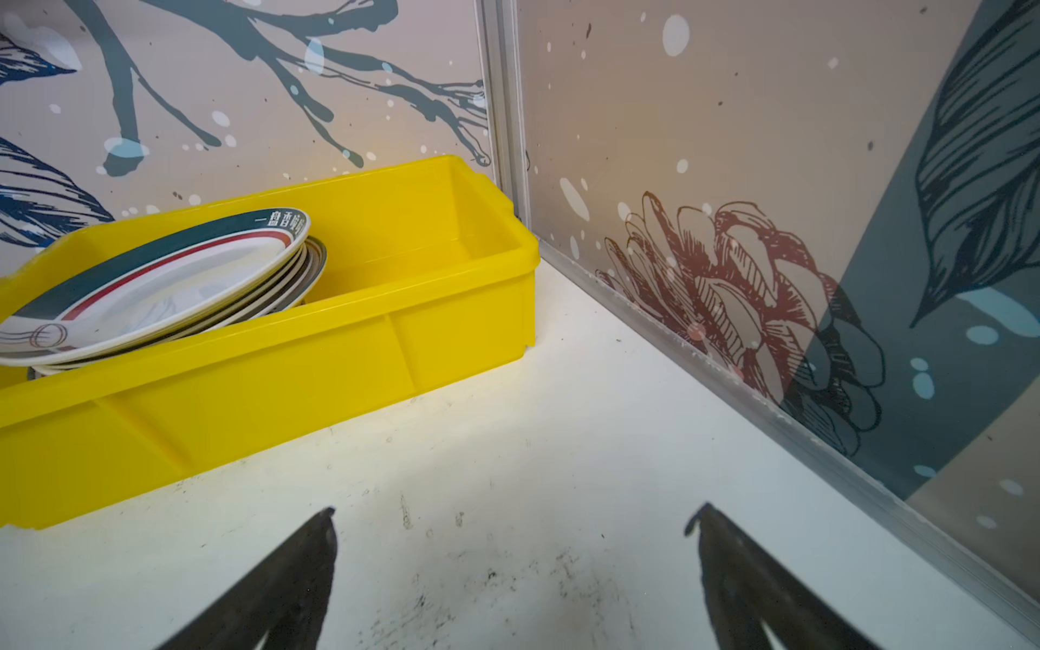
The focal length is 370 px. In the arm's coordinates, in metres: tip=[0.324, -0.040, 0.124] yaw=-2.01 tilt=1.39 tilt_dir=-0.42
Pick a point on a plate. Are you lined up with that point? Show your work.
Plate: pixel (179, 276)
Going straight down, the gripper lands: below the picture
Offset right in the picture ≈ -0.320 m
Offset up in the picture ≈ 0.251 m
Picture right, in the arm's axes = (cos(yaw), sin(yaw)) = (cos(-2.01), sin(-2.01)) = (-0.425, -0.905)
Picture up, in the arm's axes = (-sin(yaw), cos(yaw)) = (0.905, -0.425)
Move = offset right · picture right + offset up · picture up = -0.320 · (-0.425, -0.905) + 0.251 · (0.905, -0.425) = (0.363, 0.183) m
Goal = tip + move = (0.324, -0.040) + (0.363, 0.183) = (0.687, 0.143) m
Distance to move = √(0.363² + 0.183²) = 0.407 m
Lined up (within 0.02 m)? 0.407 ≥ 0.02, so no
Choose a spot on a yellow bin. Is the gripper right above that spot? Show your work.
Yellow bin: pixel (417, 312)
Going straight down, the gripper lands: below the picture
Offset right in the picture ≈ -0.065 m
Offset up in the picture ≈ 0.142 m
Picture right, in the arm's axes = (cos(yaw), sin(yaw)) = (cos(-2.01), sin(-2.01)) = (-0.425, -0.905)
Picture up, in the arm's axes = (-sin(yaw), cos(yaw)) = (0.905, -0.425)
Move = offset right · picture right + offset up · picture up = -0.065 · (-0.425, -0.905) + 0.142 · (0.905, -0.425) = (0.156, -0.002) m
Goal = tip + move = (0.324, -0.040) + (0.156, -0.002) = (0.480, -0.042) m
Distance to move = √(0.156² + (-0.002)²) = 0.156 m
Lined up (within 0.02 m)? 0.156 ≥ 0.02, so no
